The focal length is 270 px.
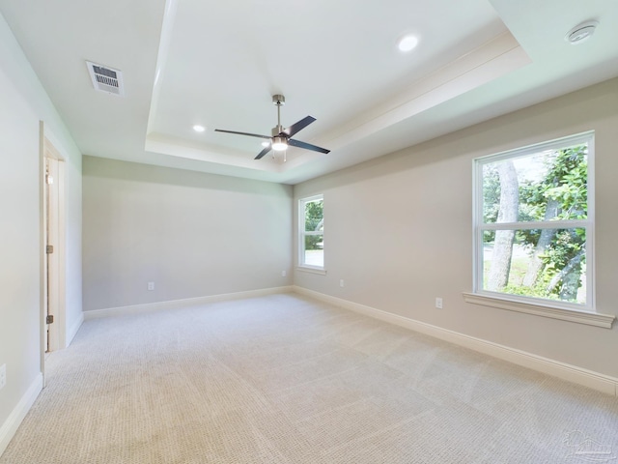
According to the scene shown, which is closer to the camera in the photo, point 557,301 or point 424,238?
point 557,301

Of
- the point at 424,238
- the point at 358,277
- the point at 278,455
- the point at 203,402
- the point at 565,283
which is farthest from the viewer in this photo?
the point at 358,277

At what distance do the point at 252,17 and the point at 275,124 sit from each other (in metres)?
1.67

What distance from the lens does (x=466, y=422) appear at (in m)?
1.77

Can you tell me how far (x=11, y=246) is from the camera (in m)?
1.67

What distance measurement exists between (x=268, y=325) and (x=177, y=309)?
181 cm

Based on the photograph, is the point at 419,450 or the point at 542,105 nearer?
the point at 419,450

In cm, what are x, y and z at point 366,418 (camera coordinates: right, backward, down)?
(39, -182, 126)

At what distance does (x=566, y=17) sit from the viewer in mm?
1574

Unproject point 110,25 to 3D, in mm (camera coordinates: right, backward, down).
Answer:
(-1173, -1591, -1218)

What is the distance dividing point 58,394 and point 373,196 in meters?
4.05

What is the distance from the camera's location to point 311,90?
2713 mm

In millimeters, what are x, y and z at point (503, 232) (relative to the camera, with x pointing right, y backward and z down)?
(2046, -2830, 5)

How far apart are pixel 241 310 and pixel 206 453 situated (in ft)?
9.70

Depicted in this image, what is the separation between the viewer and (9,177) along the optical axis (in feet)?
5.40

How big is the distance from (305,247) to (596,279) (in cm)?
442

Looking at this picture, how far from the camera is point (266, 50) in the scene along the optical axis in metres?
2.14

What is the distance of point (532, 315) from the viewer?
254 cm

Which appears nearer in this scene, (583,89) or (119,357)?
(583,89)

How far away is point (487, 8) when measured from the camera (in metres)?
1.77

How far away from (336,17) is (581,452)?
3.06 meters

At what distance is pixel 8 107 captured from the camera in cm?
163

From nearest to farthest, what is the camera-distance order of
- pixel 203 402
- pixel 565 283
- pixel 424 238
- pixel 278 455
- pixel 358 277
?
pixel 278 455, pixel 203 402, pixel 565 283, pixel 424 238, pixel 358 277
